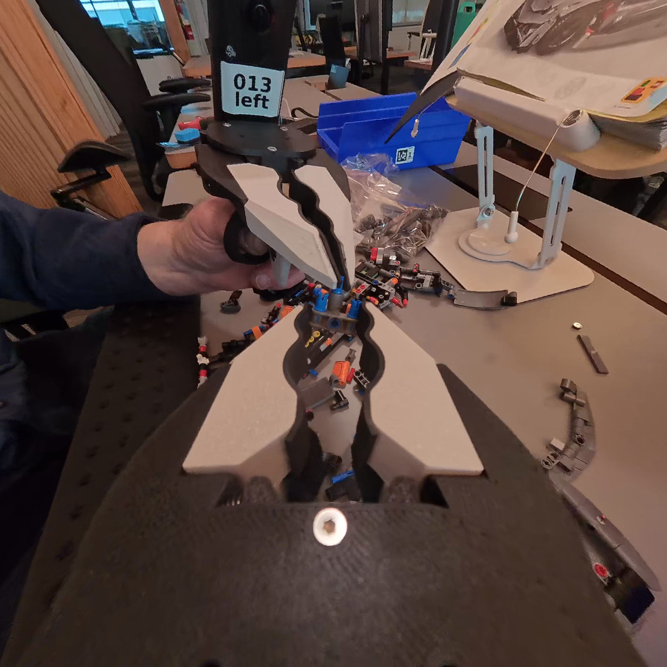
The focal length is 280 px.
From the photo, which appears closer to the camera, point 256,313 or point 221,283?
point 221,283

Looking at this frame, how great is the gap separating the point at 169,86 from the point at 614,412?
199.4 cm

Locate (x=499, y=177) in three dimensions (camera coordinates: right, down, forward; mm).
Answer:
(345, -325, 582)

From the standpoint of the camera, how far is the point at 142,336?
0.980 feet

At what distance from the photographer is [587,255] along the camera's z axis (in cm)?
38.9

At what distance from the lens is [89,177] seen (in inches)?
20.96

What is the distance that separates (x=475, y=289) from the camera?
0.348 meters

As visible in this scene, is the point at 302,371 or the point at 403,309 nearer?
the point at 302,371

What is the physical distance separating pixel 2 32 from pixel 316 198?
0.709 metres

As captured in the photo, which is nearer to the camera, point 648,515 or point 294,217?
point 294,217

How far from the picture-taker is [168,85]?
136.5cm

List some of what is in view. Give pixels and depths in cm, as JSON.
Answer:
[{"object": "wooden post", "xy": [47, 108], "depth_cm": 50.7}, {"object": "grey table", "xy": [469, 361], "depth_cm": 28.2}]

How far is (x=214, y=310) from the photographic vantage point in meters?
0.353

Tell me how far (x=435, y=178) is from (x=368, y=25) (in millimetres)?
1400

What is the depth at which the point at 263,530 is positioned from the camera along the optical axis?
0.049 metres

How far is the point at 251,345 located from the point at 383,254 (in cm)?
30.6

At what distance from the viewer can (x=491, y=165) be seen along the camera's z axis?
0.393 meters

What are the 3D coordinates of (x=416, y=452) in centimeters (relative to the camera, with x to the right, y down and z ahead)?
(2.0, 2.8, 6.6)
